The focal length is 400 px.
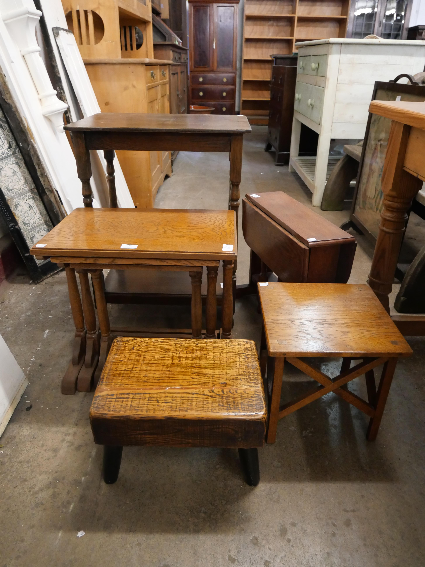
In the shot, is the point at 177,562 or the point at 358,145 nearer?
the point at 177,562

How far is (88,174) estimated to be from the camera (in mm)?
1720

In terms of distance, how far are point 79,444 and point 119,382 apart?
427 mm

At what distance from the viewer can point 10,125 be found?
2.11 metres

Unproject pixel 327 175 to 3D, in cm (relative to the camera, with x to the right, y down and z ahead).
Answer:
(117, -110, 412)

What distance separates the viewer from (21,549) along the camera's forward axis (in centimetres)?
105

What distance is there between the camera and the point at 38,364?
1697 mm

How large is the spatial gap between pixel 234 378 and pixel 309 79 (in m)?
3.33

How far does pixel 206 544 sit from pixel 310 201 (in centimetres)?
322

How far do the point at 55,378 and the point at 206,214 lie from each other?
90cm

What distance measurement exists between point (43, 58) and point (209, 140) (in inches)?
62.5

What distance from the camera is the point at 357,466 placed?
127 cm

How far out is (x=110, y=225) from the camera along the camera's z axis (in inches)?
59.2

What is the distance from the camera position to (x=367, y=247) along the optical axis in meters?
2.80

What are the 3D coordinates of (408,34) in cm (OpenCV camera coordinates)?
(318, -403, 655)

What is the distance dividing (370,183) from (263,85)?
17.9 ft

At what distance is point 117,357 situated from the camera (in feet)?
3.84

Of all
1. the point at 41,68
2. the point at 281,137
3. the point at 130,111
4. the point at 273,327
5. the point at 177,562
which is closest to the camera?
the point at 177,562

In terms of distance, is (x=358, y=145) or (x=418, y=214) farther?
(x=358, y=145)

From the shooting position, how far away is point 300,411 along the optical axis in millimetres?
1485

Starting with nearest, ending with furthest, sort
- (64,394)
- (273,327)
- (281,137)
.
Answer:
(273,327)
(64,394)
(281,137)

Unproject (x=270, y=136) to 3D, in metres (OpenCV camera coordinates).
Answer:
(0.77, -1.95, 5.37)

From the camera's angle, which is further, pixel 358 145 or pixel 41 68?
pixel 358 145
